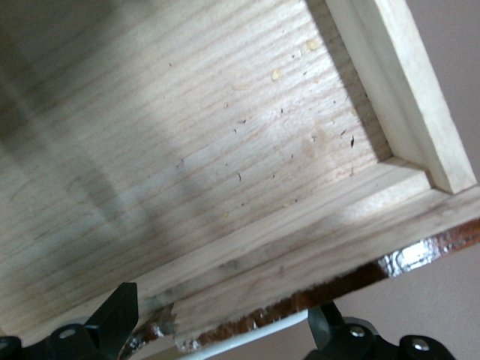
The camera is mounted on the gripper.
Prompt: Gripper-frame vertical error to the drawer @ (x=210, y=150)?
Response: Up 8.1cm.

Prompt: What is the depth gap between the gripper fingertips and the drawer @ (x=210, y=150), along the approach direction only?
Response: About 1.8cm.

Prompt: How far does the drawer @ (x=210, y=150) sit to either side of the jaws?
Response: Left 0.9cm.

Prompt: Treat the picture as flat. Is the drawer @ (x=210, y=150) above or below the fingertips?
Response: Above.

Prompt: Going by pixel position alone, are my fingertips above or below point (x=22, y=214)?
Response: Below.

